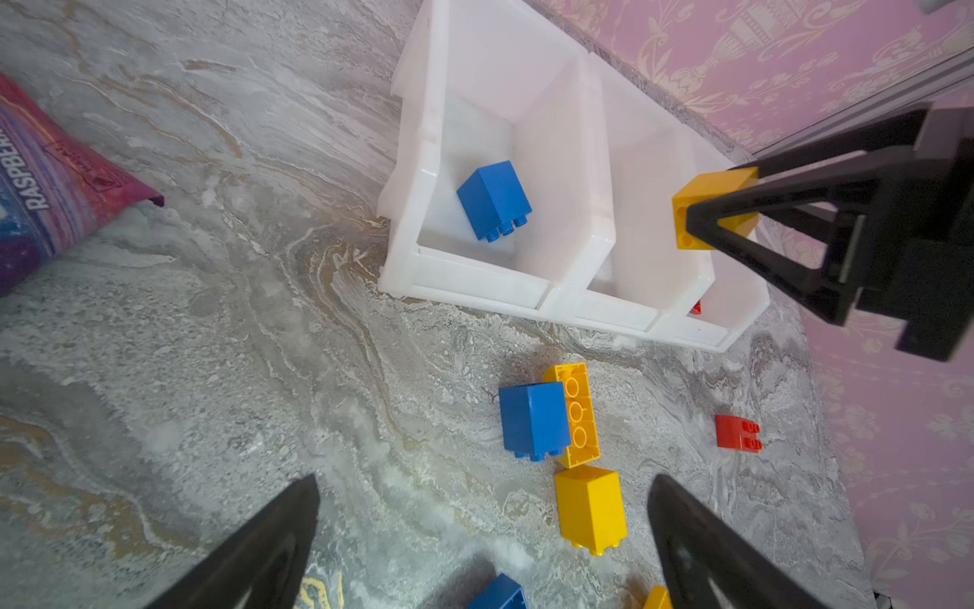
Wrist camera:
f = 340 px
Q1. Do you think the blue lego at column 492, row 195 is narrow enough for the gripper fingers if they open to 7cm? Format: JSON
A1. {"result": true}

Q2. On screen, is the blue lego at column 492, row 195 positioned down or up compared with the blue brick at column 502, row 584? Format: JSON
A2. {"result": "up"}

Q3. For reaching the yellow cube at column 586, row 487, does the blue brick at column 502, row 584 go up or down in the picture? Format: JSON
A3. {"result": "up"}

